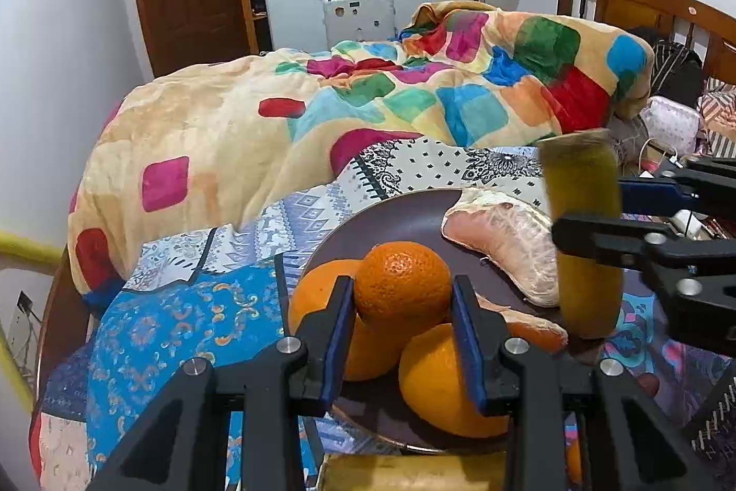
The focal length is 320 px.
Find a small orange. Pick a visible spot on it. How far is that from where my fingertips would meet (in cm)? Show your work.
Where the fingertips would meet: pixel (404, 287), depth ≈ 13.1 cm
Small orange: pixel (402, 282), depth ≈ 10.4 cm
Forward = object depth − fingertip depth = 10.4 − 13.1 = -2.7 cm
Right of the fingertips ≈ -0.1 cm
Down from the fingertips ≈ -0.9 cm
Straight-line distance = √(forward² + right² + down²) = √((-2.7)² + (-0.1)² + (-0.9)²) = 2.8 cm
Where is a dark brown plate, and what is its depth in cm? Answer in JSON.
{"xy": [376, 407], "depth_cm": 14.0}
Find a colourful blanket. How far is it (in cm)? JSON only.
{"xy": [204, 145], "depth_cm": 42.0}
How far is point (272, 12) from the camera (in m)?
1.519
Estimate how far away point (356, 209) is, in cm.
34.7
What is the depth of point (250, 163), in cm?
40.9
